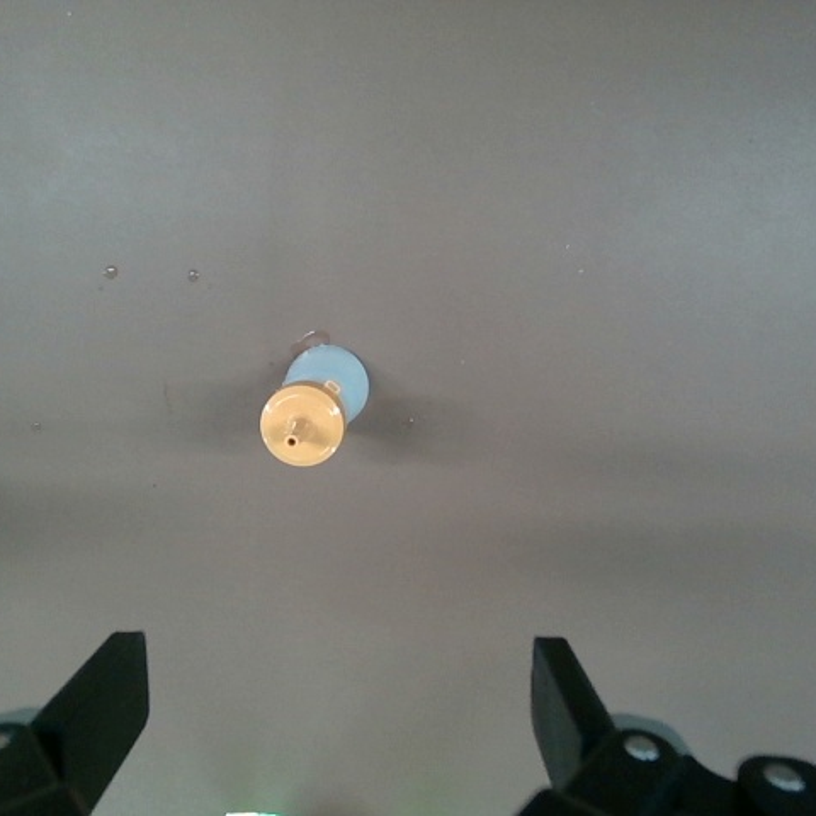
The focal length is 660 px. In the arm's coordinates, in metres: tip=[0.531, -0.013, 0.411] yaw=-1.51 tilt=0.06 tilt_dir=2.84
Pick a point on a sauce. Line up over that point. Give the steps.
Sauce: pixel (308, 417)
Going straight down, the gripper lands at: (381, 396)
Error right in the picture ~ -0.042 m
Error up in the picture ~ 0.012 m (as if seen from straight overhead; perspective puts the point's pixel below the landing spot)
Picture right, in the arm's axes = (cos(yaw), sin(yaw)) = (cos(-1.51), sin(-1.51)) = (0.061, -0.998)
Picture up, in the arm's axes = (-sin(yaw), cos(yaw)) = (0.998, 0.061)
Move = error right * picture right + error up * picture up = -0.042 * (0.061, -0.998) + 0.012 * (0.998, 0.061) = (0.009, 0.043) m
New position = tip + move = (0.531, -0.013) + (0.009, 0.043) = (0.540, 0.030) m
Length of the move = sqrt(0.009**2 + 0.043**2) = 0.044 m
Already lined up (within 0.02 m)? 0.044 >= 0.02, so no
